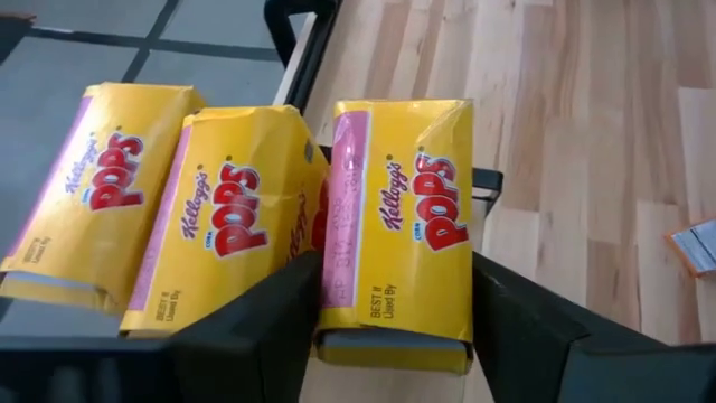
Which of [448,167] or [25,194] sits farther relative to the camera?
[25,194]

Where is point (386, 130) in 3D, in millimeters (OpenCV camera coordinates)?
(7, -20, 98)

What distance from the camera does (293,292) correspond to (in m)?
0.077

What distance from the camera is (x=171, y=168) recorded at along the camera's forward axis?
10.6cm

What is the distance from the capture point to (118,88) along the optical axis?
0.385 feet

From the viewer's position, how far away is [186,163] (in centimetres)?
10.2

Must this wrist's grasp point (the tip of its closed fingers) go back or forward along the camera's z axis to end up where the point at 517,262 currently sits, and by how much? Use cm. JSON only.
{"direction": "forward", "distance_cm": 23.5}

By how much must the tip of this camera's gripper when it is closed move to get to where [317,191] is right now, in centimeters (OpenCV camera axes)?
(-2.4, -2.3, 0.7)

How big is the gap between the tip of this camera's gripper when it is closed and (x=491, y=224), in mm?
280

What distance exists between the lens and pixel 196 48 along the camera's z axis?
5.810 ft

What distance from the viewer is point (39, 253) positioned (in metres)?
0.096

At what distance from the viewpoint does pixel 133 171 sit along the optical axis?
0.348ft

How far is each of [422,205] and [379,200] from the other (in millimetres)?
10

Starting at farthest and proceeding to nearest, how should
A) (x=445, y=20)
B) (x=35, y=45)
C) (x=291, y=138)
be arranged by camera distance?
(x=35, y=45)
(x=445, y=20)
(x=291, y=138)

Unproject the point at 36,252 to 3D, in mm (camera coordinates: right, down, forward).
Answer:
(-87, 13, 96)

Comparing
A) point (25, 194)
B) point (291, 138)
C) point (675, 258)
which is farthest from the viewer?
point (25, 194)

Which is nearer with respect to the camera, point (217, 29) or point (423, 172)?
point (423, 172)

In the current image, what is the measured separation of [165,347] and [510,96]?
448 millimetres

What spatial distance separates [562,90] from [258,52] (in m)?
1.585

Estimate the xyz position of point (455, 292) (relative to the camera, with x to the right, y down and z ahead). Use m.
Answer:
(0.022, 0.020, 0.082)

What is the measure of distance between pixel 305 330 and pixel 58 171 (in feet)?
0.292

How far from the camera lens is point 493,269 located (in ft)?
0.298

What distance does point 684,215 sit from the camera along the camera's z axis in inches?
13.39

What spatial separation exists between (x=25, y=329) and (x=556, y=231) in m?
1.765

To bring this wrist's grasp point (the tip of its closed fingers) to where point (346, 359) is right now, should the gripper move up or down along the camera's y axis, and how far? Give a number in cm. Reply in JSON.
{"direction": "down", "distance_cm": 1.8}

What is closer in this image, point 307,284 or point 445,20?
point 307,284
